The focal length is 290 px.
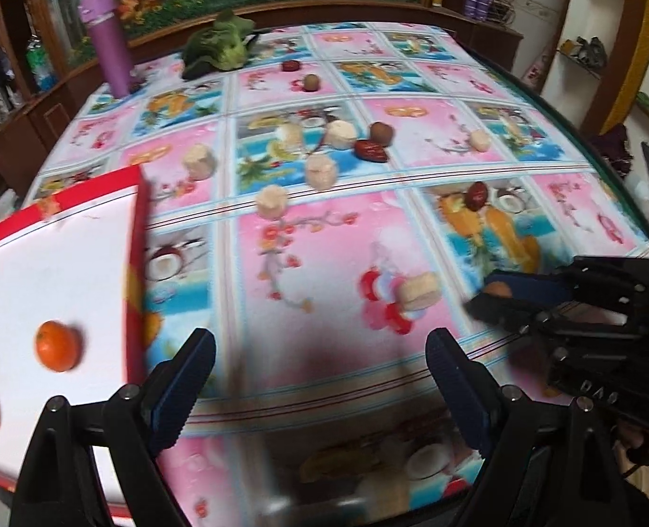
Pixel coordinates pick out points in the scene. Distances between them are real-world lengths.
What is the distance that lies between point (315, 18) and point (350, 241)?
1.264 metres

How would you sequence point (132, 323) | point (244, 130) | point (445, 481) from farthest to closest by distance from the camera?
point (244, 130), point (132, 323), point (445, 481)

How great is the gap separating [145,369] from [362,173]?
0.701 feet

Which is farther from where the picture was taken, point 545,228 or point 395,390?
point 545,228

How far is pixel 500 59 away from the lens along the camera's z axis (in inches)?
42.83

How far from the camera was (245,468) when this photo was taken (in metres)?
0.118

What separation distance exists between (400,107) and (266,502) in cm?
36.7

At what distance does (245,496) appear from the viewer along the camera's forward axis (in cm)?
10.9

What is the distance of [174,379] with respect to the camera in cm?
7.6

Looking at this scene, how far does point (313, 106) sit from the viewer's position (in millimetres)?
286

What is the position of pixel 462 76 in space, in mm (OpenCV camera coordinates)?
(230, -306, 368)

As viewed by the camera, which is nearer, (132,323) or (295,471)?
(295,471)

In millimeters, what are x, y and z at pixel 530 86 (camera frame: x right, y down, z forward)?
(1020, -855, 957)

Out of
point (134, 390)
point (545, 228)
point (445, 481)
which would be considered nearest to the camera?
point (134, 390)

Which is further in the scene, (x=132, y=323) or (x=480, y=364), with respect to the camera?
(x=132, y=323)

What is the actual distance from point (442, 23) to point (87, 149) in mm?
1539

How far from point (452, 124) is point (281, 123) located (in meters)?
0.187

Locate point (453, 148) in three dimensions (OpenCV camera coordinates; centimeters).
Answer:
(12.8, -11.3, 25.2)

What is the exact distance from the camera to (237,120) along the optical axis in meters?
0.274

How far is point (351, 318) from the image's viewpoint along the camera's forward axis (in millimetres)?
165

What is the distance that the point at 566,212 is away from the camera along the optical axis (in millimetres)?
213

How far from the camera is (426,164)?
237mm

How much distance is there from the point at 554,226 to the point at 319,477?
267 mm
